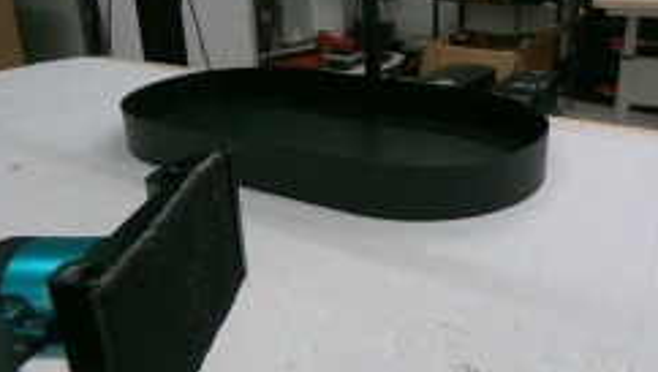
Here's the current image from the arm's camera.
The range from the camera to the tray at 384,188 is 0.290 metres.
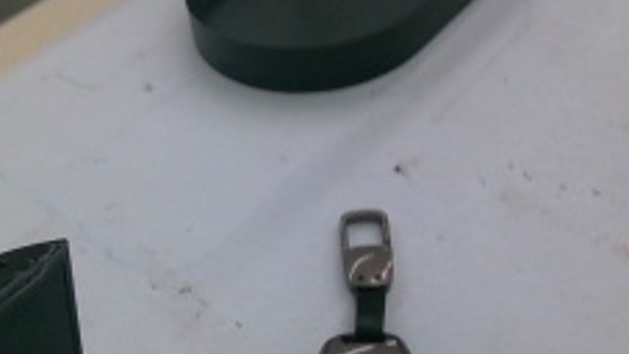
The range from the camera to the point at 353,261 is 0.249 metres.
